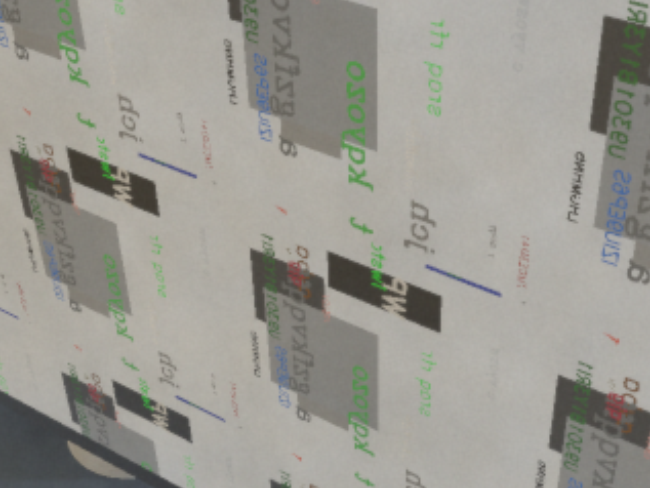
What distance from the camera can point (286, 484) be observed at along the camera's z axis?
1.490 ft

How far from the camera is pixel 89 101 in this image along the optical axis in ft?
1.32

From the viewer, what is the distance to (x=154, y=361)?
463 millimetres

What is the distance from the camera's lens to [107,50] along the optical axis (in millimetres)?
384
